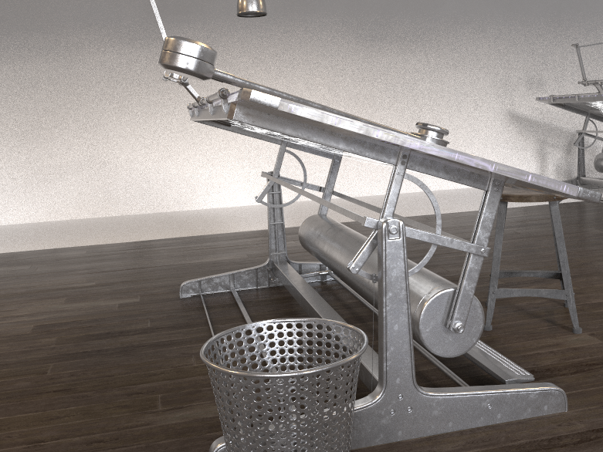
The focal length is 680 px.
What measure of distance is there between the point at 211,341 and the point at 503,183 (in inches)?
34.4

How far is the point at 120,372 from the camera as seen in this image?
241 centimetres

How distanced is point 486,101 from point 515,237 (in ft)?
10.3

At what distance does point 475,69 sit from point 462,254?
368 centimetres

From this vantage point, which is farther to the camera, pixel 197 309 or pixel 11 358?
pixel 197 309

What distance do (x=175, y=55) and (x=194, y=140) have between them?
5154 millimetres

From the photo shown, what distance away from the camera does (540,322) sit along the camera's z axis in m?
2.66

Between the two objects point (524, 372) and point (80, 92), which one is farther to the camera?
point (80, 92)

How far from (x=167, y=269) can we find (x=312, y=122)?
8.62ft

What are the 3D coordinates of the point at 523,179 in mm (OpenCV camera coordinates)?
(524, -110, 1585)

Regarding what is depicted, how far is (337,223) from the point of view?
10.1 ft

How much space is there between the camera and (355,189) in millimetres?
6937

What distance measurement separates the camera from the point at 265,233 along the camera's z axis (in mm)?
5048

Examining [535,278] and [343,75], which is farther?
[343,75]

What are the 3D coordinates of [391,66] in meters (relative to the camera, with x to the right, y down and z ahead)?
(0.91, -1.61, 6.83)

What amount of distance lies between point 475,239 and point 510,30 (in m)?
5.90

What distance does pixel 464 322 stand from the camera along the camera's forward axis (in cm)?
184

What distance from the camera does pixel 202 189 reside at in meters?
6.61

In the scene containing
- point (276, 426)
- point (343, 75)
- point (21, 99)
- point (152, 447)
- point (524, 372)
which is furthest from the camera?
point (343, 75)

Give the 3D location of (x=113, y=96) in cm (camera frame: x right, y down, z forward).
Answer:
(-172, -119, 631)

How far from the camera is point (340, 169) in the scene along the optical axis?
687 cm

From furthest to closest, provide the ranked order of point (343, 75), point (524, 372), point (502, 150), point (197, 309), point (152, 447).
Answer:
point (502, 150) > point (343, 75) > point (197, 309) > point (524, 372) > point (152, 447)

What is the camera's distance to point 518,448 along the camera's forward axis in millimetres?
1705
